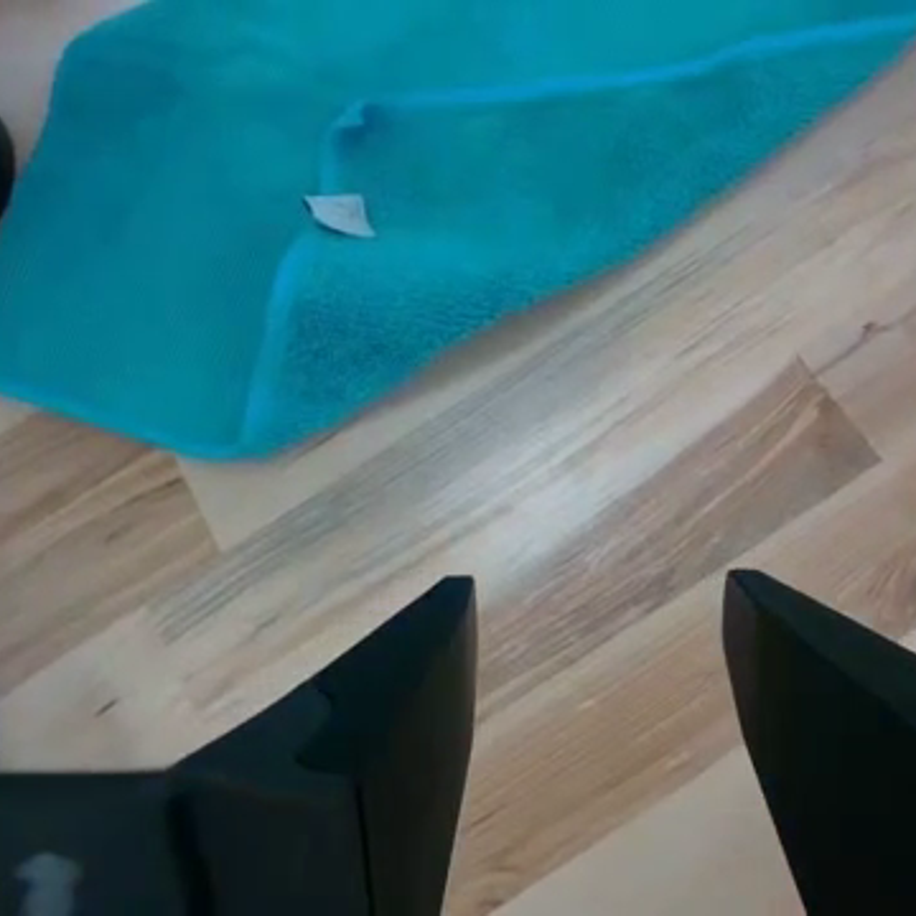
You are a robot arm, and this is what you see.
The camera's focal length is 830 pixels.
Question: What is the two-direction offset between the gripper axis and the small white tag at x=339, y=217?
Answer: Left 7.0 cm, up 4.0 cm.

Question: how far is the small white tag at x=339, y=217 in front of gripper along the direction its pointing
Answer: 18.4 cm.

